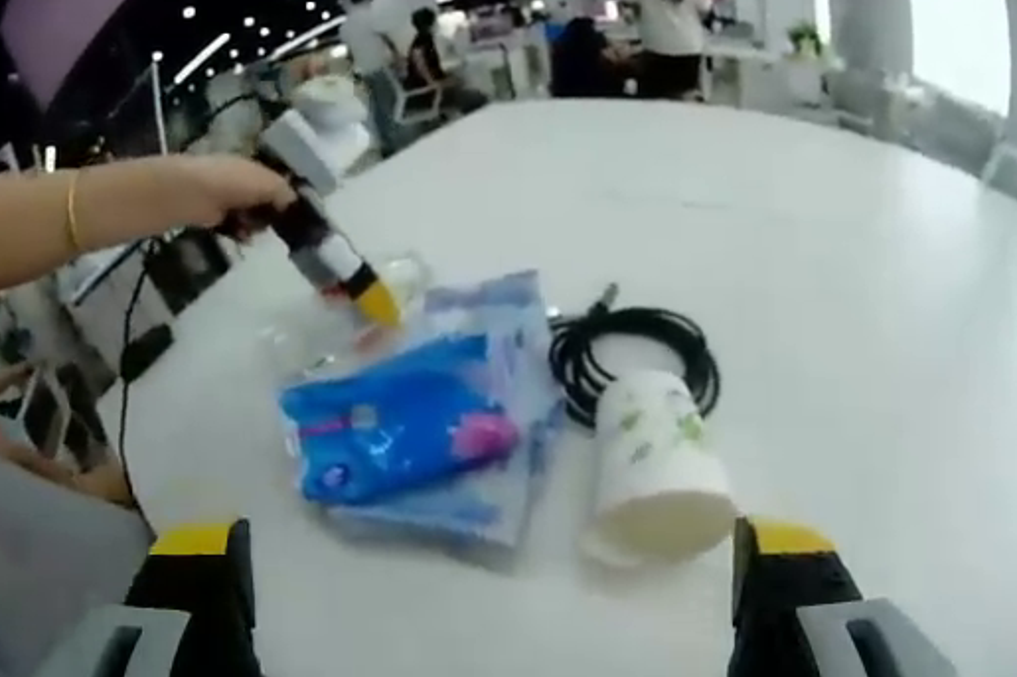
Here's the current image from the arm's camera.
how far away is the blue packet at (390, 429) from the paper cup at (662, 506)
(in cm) 15.3 centimeters.
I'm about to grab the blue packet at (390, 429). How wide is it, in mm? 74 millimeters.
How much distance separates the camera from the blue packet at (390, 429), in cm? 23.1 centimeters.
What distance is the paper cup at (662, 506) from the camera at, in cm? 14.0 centimeters.
